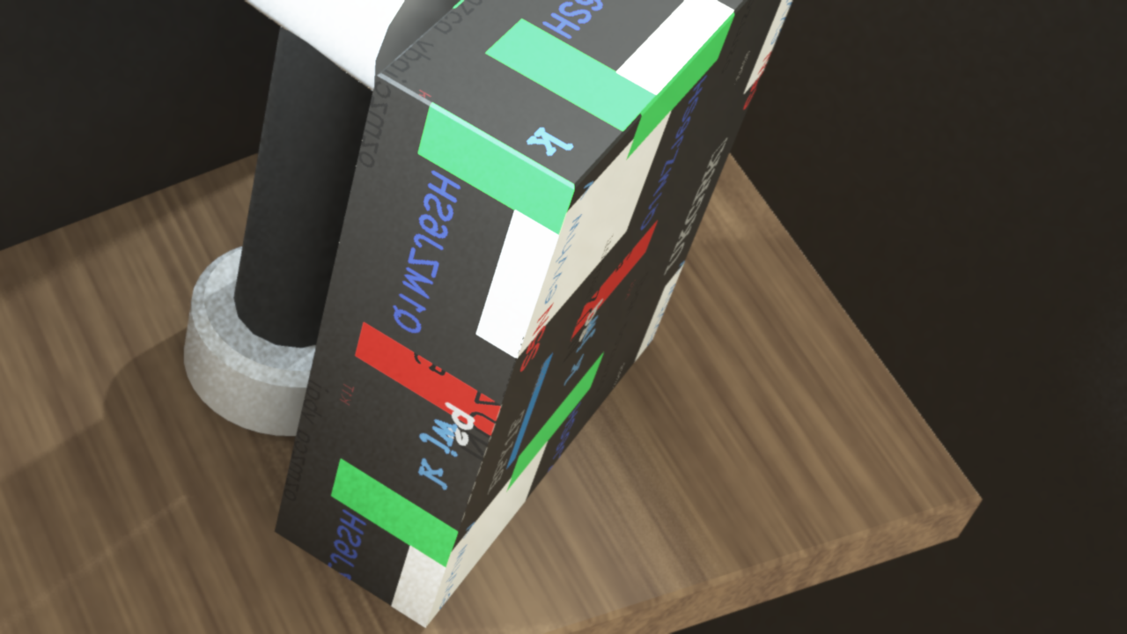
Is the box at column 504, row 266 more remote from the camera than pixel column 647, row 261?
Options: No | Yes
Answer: No
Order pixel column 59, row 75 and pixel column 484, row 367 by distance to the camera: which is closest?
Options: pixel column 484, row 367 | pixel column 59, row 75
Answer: pixel column 484, row 367
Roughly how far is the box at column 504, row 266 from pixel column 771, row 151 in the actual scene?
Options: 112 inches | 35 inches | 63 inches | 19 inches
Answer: 35 inches
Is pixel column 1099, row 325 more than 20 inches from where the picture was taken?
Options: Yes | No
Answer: Yes
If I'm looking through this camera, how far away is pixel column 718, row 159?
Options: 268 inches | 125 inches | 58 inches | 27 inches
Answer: 27 inches
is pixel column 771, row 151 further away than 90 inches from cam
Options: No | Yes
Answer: No
